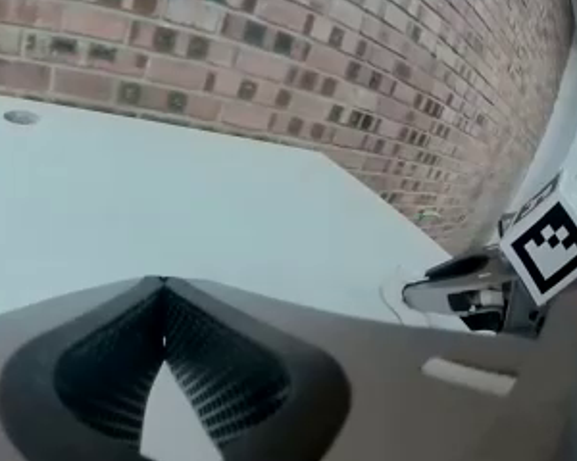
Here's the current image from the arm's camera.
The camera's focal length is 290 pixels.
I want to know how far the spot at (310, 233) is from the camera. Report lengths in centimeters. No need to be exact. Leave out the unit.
41
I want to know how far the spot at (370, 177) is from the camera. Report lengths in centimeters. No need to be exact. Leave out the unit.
105
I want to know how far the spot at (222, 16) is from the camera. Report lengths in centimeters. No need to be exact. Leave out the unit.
45
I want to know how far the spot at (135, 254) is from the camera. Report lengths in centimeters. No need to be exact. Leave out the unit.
23
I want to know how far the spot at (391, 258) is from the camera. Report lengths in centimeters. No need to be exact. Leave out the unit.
46
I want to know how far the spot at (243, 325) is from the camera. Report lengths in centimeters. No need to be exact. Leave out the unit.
9
